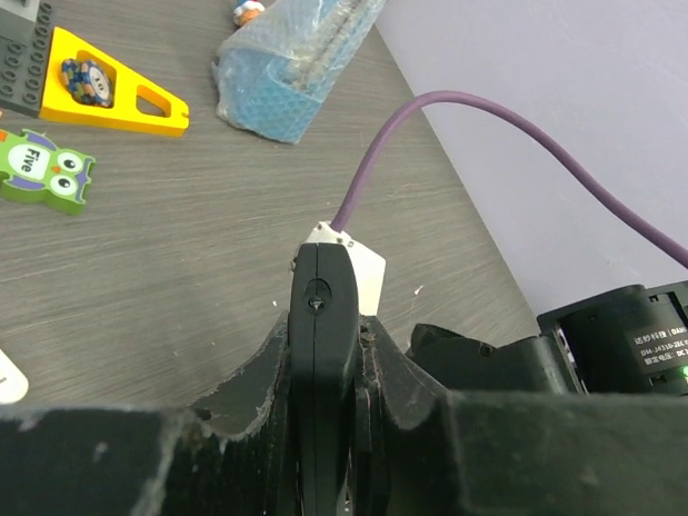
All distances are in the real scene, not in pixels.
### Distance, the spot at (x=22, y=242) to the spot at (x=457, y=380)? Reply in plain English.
The spot at (x=22, y=242) and the spot at (x=457, y=380) sit about 0.318 m from each other.

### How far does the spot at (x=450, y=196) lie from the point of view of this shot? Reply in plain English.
The camera is separated from the spot at (x=450, y=196) by 0.817 m.

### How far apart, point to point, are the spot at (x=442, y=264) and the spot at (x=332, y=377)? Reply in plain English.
The direct distance between the spot at (x=442, y=264) and the spot at (x=332, y=377) works out to 0.627 m.

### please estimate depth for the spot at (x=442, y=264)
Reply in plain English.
From the lens, the spot at (x=442, y=264) is about 0.704 m away.

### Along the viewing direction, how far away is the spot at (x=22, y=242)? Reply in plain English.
The spot at (x=22, y=242) has a depth from the camera of 0.338 m.

